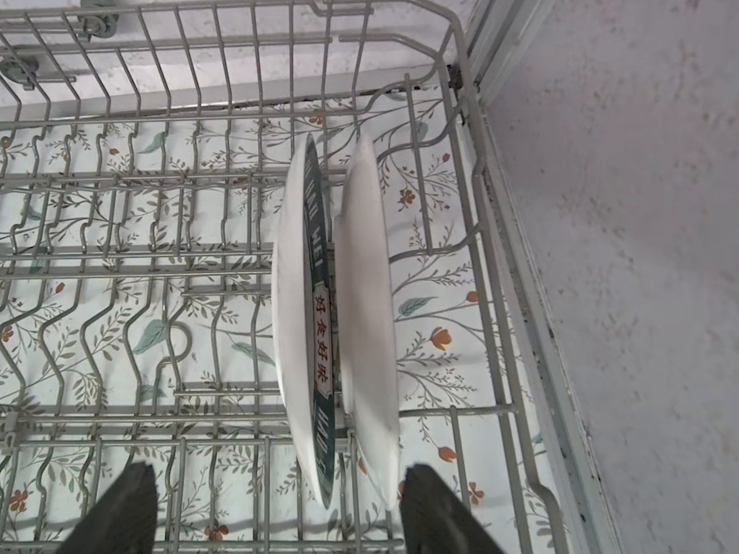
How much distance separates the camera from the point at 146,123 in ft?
1.143

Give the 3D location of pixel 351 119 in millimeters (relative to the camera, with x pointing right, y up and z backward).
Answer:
(-19, 136, -383)

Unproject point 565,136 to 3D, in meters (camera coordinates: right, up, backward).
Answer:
(0.149, 0.106, -0.368)

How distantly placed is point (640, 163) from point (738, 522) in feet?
0.642

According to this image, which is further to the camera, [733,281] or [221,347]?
[221,347]

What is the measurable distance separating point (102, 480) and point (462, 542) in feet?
0.949

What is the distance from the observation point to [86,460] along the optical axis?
267 mm

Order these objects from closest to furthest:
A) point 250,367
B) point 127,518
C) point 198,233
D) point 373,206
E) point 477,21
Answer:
point 127,518 → point 373,206 → point 250,367 → point 198,233 → point 477,21

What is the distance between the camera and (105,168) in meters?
0.330

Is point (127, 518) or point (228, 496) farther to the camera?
point (228, 496)

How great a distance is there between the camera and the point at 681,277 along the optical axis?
0.295 m

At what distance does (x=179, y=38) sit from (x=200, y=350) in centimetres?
25.6

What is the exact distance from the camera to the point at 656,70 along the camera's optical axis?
0.290 metres

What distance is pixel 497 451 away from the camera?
12.51 inches

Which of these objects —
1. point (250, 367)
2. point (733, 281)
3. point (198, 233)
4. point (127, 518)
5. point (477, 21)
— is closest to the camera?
point (127, 518)

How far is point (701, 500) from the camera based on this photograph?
0.302 meters

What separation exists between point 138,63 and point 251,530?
14.49 inches

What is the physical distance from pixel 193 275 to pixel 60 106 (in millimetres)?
215

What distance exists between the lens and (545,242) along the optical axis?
15.88 inches

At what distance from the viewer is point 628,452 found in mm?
346

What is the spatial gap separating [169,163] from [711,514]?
43.1 centimetres

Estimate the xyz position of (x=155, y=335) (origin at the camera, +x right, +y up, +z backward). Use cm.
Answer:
(-16.5, -4.3, -29.8)

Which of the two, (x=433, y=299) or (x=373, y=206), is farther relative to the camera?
(x=433, y=299)
